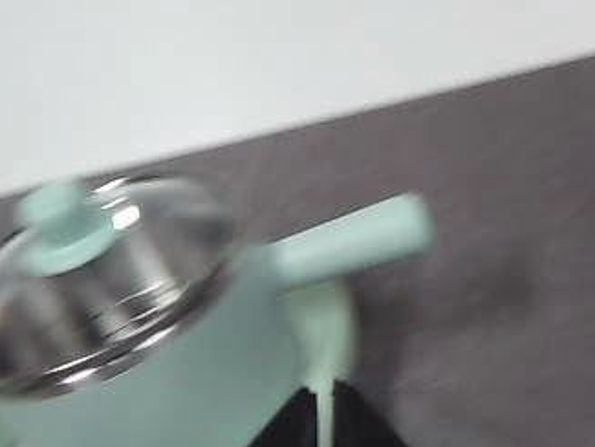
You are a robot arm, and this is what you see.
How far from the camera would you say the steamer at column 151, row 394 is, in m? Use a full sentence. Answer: The steamer at column 151, row 394 is at a depth of 0.353 m.
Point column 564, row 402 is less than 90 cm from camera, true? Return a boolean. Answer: True
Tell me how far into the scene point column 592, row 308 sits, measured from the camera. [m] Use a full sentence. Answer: The distance from the camera to point column 592, row 308 is 0.470 m.
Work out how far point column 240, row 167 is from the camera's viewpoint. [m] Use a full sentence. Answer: From the lens, point column 240, row 167 is about 0.775 m away.
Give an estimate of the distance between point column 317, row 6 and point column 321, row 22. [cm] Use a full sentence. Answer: The segment joining point column 317, row 6 and point column 321, row 22 has a length of 1.6 cm.
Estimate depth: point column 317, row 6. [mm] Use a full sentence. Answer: In this image, the depth of point column 317, row 6 is roughly 750 mm.
